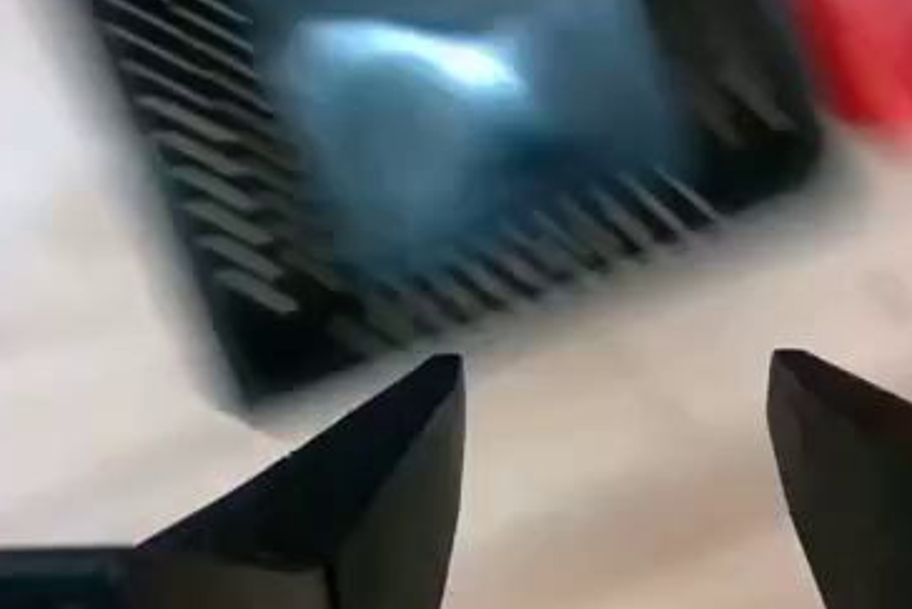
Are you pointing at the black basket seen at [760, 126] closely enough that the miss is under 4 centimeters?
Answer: no
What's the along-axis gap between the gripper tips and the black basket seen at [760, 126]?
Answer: Estimated 5.2 inches.
